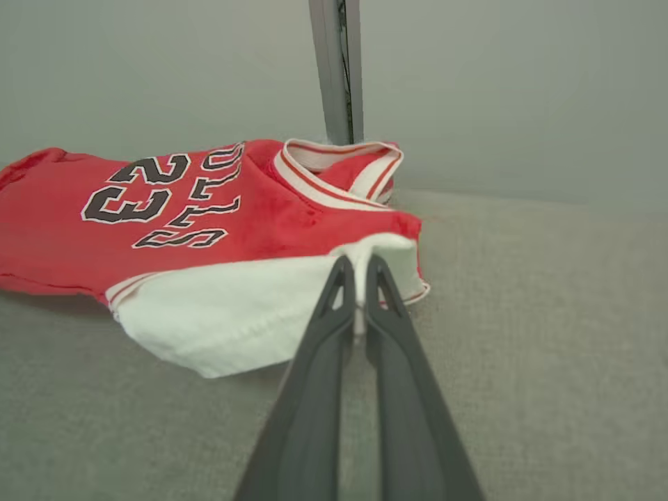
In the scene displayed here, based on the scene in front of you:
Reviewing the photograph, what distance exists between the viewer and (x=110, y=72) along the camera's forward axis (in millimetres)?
572

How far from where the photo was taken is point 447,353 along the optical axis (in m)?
0.20

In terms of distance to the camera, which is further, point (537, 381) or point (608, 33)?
point (608, 33)

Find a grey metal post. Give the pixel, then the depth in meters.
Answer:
(337, 70), 0.479 meters

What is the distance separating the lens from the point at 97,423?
0.628 feet

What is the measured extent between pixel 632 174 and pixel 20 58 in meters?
1.02

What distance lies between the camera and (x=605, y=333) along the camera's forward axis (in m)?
0.21

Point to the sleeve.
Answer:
[234, 312]

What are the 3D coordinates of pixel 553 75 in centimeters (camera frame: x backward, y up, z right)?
(-40.4, 22.5, 28.0)

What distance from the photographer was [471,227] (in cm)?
28.6

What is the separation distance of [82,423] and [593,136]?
61.9cm

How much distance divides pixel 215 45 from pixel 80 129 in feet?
1.23

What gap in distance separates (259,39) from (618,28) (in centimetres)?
45.0

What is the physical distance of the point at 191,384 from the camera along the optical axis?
202 mm

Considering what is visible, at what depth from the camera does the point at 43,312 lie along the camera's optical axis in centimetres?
24.5

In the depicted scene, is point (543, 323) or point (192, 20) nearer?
point (543, 323)

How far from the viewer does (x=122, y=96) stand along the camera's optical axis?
60.0 cm

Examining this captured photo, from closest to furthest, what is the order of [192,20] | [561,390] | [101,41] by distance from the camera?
[561,390] → [192,20] → [101,41]

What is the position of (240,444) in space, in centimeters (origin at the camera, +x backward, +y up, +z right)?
(-17.9, -10.0, -4.8)
